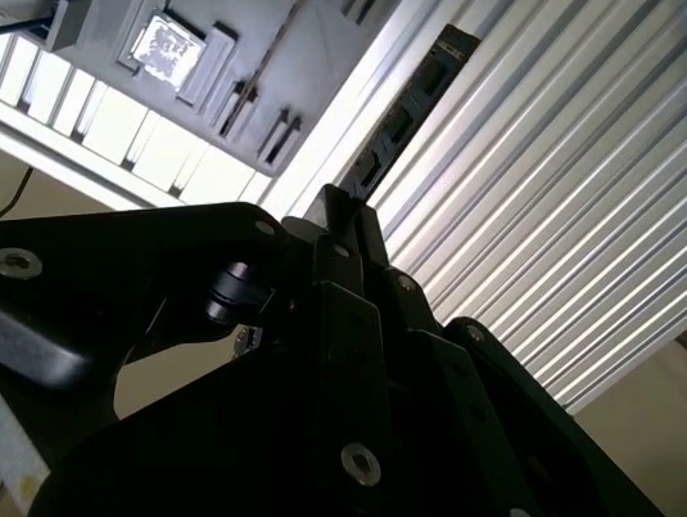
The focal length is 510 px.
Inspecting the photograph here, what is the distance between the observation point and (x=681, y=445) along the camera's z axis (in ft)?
6.23

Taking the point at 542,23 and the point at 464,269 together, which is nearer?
the point at 542,23

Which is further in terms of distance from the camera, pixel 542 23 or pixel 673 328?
pixel 673 328

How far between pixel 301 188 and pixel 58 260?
0.32 metres

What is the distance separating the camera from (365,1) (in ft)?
1.00

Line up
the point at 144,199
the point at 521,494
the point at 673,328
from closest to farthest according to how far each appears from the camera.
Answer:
1. the point at 521,494
2. the point at 144,199
3. the point at 673,328

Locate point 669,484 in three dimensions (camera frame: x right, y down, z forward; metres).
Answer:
(1.242, 0.859, 2.018)

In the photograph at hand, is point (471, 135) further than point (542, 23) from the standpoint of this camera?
Yes

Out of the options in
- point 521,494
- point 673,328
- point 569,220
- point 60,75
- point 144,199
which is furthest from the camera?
point 673,328

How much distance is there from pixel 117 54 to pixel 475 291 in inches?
13.10

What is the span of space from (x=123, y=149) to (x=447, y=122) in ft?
0.77

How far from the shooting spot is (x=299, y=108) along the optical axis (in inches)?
13.66

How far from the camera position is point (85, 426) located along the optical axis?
67mm

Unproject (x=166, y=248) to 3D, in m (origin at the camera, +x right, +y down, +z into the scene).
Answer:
(-0.031, -0.002, 0.089)

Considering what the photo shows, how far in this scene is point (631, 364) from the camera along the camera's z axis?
50.8 centimetres

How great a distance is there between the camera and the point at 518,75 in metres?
0.35

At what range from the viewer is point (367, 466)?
2.54 inches

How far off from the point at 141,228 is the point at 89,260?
0.01m

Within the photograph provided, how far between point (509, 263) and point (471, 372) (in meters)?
0.36

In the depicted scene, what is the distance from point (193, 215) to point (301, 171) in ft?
0.93

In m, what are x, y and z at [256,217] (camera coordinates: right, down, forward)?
(-0.019, -0.009, 0.110)

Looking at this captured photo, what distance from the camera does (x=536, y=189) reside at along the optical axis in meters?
0.40

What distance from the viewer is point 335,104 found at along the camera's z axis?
1.157ft
